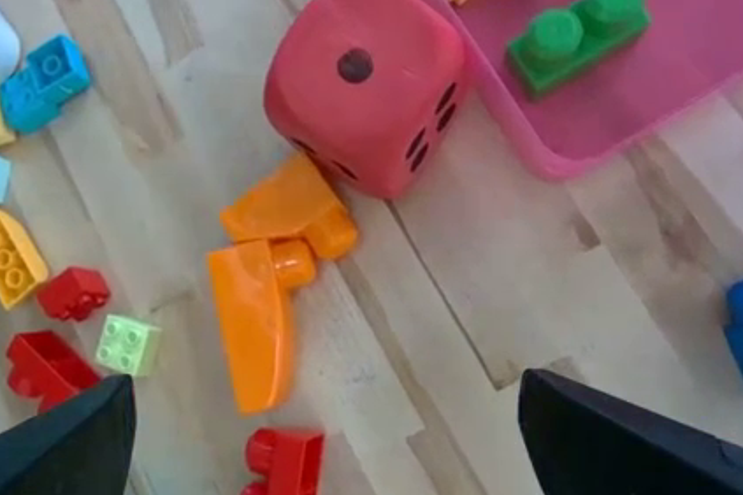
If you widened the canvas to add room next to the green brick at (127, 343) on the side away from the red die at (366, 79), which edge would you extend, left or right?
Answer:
Left
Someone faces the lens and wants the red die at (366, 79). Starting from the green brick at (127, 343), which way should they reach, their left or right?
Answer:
Left
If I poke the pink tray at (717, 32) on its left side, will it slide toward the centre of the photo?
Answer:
No
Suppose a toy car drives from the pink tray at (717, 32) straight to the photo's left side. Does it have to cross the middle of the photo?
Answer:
Yes
